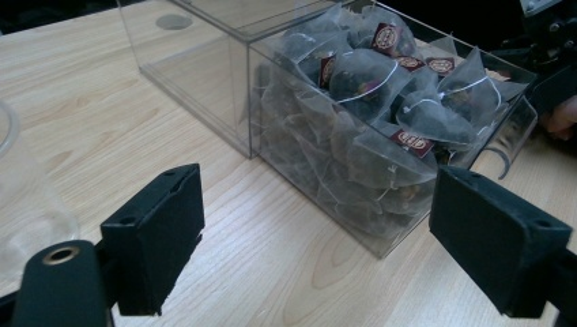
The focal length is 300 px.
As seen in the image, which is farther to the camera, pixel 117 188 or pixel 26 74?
pixel 26 74

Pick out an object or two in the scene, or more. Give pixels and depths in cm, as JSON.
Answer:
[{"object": "box", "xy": [285, 82], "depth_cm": 19.2}]

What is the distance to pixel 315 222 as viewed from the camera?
22.5 cm

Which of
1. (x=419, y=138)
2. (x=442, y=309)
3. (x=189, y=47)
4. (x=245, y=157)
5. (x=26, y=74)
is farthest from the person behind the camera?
(x=26, y=74)

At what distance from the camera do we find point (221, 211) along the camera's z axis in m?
0.224

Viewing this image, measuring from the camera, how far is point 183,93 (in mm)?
283

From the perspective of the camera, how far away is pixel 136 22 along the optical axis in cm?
27.0

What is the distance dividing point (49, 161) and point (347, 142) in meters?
0.240

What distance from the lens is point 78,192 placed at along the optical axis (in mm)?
223

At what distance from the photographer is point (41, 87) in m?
0.298

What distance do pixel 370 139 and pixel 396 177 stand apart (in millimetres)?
25

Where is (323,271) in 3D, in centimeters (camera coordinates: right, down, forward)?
(2.5, 7.4, 20.1)

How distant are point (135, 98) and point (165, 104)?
0.032 meters

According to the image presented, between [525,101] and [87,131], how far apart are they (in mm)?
393

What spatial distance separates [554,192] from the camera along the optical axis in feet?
0.885

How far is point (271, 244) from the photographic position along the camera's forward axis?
21.0 cm

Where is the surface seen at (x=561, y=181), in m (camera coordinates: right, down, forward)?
(0.262, 0.018, 0.279)
